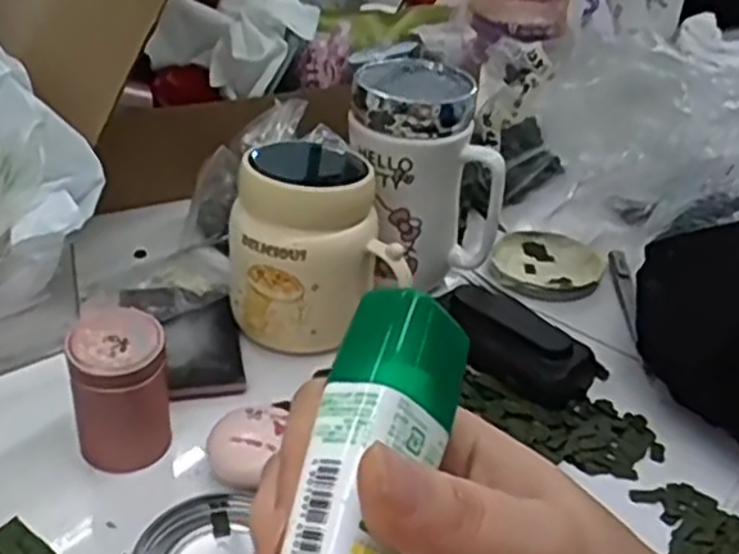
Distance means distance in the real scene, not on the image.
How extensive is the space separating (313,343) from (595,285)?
0.210m

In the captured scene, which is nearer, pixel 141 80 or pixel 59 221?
pixel 59 221

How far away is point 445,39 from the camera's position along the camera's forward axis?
716 mm

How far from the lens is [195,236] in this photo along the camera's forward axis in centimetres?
59.4

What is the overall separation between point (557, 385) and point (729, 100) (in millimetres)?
191

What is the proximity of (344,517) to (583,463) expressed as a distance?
0.949 feet

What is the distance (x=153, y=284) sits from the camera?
53.7 centimetres

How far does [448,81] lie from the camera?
0.510 m

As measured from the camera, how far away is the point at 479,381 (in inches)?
18.96

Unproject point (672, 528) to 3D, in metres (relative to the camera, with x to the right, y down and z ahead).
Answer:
(0.149, 0.124, 0.409)

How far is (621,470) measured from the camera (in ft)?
1.442

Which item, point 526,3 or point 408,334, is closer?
point 408,334

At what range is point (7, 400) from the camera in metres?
0.467

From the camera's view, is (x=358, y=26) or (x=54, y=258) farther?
(x=358, y=26)

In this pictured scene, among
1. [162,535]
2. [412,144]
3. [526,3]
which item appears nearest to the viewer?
[162,535]

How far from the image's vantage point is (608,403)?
18.88 inches

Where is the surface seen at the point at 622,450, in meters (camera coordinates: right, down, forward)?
(0.137, 0.094, 0.450)

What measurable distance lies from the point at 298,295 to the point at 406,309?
0.878ft

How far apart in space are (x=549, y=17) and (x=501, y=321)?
1.562 ft

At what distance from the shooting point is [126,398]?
0.399 metres

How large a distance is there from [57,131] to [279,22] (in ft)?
0.733

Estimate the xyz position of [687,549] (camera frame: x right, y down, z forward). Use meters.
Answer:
(0.153, 0.131, 0.401)

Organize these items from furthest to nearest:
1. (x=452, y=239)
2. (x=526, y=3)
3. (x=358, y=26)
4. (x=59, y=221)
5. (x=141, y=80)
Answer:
(x=526, y=3), (x=358, y=26), (x=141, y=80), (x=452, y=239), (x=59, y=221)
